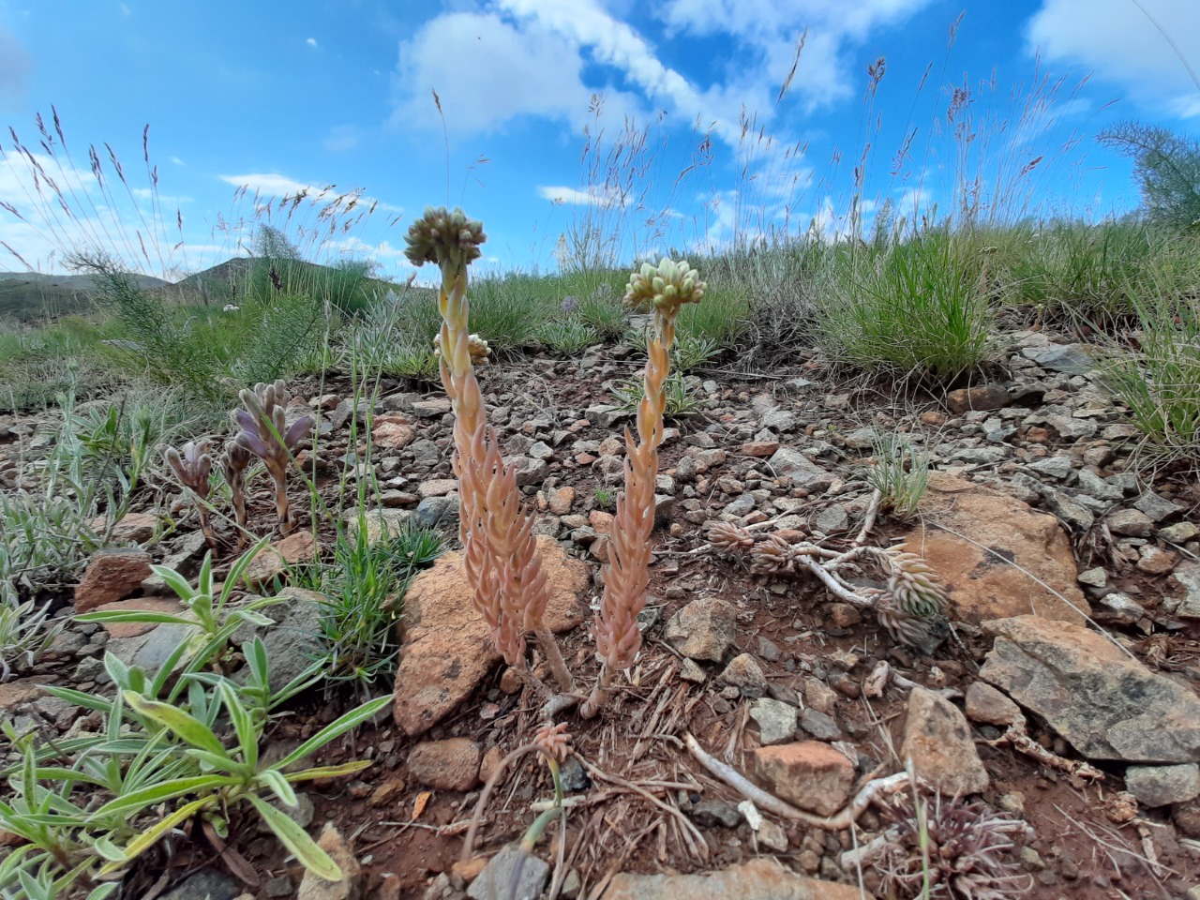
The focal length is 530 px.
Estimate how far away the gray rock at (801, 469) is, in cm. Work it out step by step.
Endpoints: (773, 455), (826, 489)
Physical size ≈ 6.3 cm
Size in the image = sqrt((826 - 773)^2 + (489 - 455)^2) = 63 px
Depth = focal length * physical size / size in the image = 530 * 6.3 / 63 = 53.0 cm
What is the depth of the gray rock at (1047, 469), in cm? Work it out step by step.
Endpoints: (1027, 466), (1072, 466)
Physical size ≈ 4.1 cm
Size in the image = 1072 - 1027 = 45 px
Depth = focal length * physical size / size in the image = 530 * 4.1 / 45 = 48.3 cm
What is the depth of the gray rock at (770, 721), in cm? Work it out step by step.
Endpoints: (749, 715), (797, 715)
Physical size ≈ 2.5 cm
Size in the image = 797 - 749 = 48 px
Depth = focal length * physical size / size in the image = 530 * 2.5 / 48 = 27.6 cm
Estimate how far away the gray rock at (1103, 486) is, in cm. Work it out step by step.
Endpoints: (1079, 470), (1121, 499)
Physical size ≈ 4.4 cm
Size in the image = sqrt((1121 - 1079)^2 + (499 - 470)^2) = 51 px
Depth = focal length * physical size / size in the image = 530 * 4.4 / 51 = 45.7 cm
